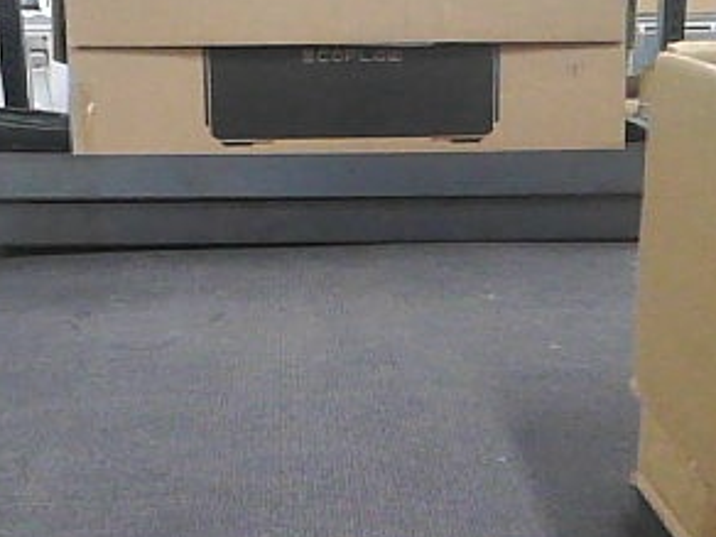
Tell me the distance between the camera and the point at (388, 20). Use centimetres. Format: JSON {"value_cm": 105.2}
I'd like the distance from the camera to the point at (99, 133). Use centimetres. Format: JSON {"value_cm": 106.4}
Can you tell if the point at (391, 18) is closer to the camera than the point at (283, 472)? Format: JSON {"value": false}
depth of the point at (317, 217)
Use centimetres. Format: JSON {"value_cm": 100.5}
